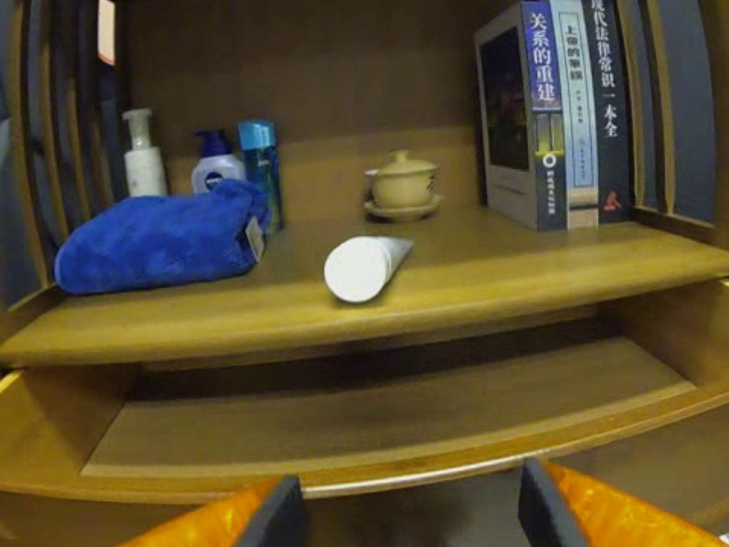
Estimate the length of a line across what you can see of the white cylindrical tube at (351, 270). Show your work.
True size: about 4.5 cm
Edge pixels: (323, 270), (397, 270)
Apparent size = 397 - 323 = 74 px
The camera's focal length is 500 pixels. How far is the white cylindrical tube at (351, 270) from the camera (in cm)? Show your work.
Distance = focal length * true size / apparent size = 500 * 4.5 / 74 = 30.4 cm
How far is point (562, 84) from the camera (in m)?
0.413
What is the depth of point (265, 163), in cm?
54.2
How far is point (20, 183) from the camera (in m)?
0.312
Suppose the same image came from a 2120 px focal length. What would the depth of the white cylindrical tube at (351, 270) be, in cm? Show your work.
Distance = focal length * true size / apparent size = 2120 * 4.5 / 74 = 128.9 cm
